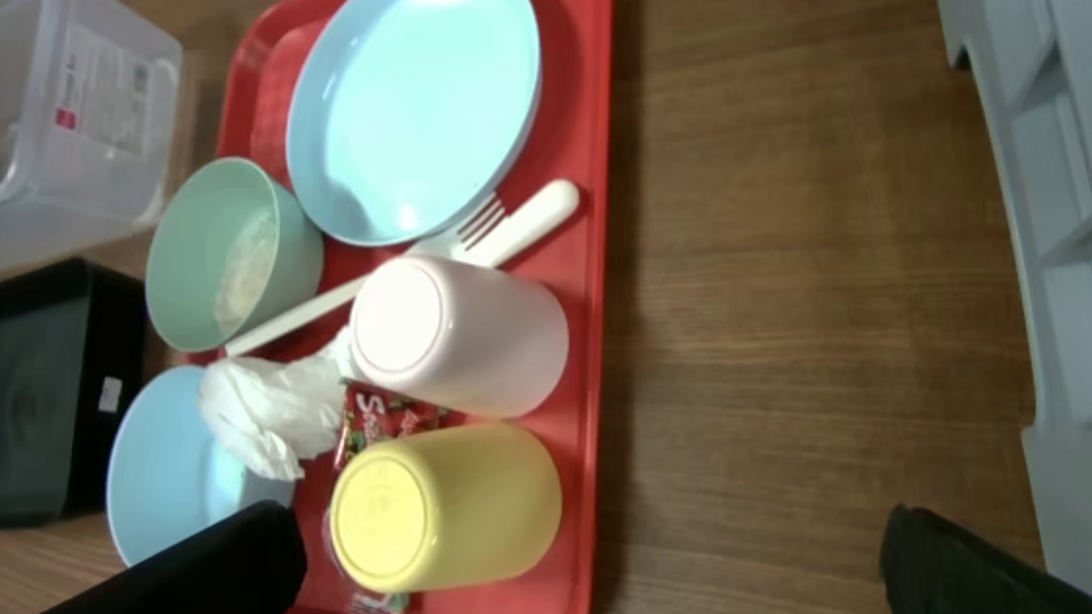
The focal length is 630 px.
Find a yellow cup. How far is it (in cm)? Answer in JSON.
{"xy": [445, 502], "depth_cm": 23.6}
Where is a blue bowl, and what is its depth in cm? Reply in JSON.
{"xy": [181, 486], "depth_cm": 39.1}
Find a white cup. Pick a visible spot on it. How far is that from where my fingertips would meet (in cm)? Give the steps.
Where the fingertips would meet: pixel (590, 535), depth ≈ 9.5 cm
White cup: pixel (457, 325), depth ≈ 24.5 cm
Ahead = object depth - fingertip depth = 24.5 - 9.5 = 15.0 cm
Right of the fingertips ≈ -5.2 cm
Down from the fingertips ≈ -2.6 cm
Total distance = √(ahead² + right² + down²) = √(15.0² + (-5.2)² + (-2.6)²) = 16.1 cm
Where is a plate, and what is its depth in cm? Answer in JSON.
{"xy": [414, 98], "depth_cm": 39.0}
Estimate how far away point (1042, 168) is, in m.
0.195
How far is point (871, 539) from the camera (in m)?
0.248
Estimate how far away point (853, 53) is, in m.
0.289
